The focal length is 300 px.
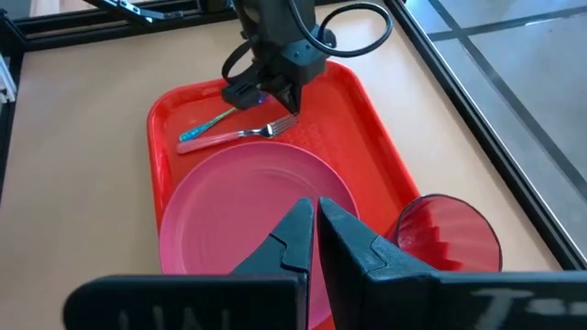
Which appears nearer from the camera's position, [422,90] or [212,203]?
[212,203]

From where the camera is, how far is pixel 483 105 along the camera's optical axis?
167.2 centimetres

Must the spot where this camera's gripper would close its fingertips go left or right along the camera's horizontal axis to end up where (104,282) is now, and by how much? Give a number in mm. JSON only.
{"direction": "left", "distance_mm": 32}

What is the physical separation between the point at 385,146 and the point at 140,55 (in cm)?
47.5

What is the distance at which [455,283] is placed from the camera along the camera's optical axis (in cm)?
3.6

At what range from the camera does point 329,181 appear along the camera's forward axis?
1.357ft

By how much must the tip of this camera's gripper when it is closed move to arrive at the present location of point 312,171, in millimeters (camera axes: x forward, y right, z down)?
(318, 20, -9)

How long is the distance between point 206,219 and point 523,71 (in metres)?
2.176

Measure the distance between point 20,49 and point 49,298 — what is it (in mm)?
462

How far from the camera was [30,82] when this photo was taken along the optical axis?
52.3 cm

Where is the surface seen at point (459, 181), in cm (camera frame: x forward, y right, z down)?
(45.5, 25.9, 2.4)

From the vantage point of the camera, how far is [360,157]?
46.8 cm

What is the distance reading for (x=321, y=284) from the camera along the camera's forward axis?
369 millimetres

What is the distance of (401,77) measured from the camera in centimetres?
54.9

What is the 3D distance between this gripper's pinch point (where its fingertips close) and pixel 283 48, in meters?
0.289

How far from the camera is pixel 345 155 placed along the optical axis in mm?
469

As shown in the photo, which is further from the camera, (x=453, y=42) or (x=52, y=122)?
(x=453, y=42)

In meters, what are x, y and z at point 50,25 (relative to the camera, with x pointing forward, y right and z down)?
(0.571, -0.463, -0.271)

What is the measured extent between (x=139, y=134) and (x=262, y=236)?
0.265 m

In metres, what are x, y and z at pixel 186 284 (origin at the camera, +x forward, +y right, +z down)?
(0.034, -0.012, 0.014)

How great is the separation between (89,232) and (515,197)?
618mm

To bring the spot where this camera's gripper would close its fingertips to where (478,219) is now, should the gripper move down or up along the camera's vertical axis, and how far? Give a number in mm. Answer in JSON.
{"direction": "down", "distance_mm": 28}

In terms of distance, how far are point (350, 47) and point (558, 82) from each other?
1924 mm

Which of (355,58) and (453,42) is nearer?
(355,58)

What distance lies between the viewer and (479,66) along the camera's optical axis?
1.810 metres

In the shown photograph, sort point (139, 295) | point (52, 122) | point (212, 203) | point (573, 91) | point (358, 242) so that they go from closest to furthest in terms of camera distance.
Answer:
point (139, 295) → point (358, 242) → point (212, 203) → point (52, 122) → point (573, 91)

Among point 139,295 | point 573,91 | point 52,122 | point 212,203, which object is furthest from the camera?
point 573,91
